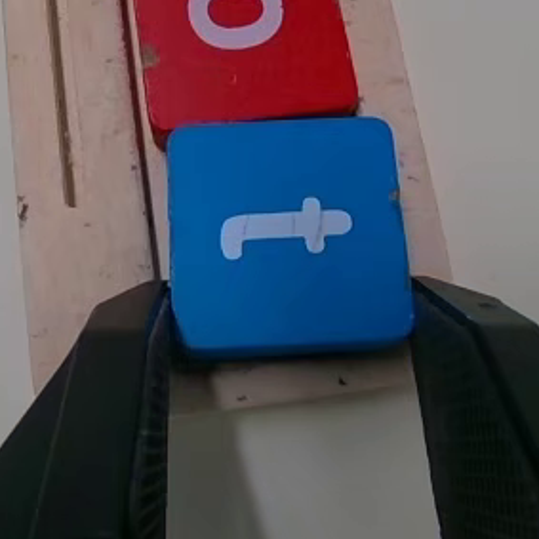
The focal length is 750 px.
Quick check: width of the blue block located at x=286, y=216?
2.9 cm

How far away does the blue block located at x=286, y=216 sit from the point where this was shot?
9.4 cm

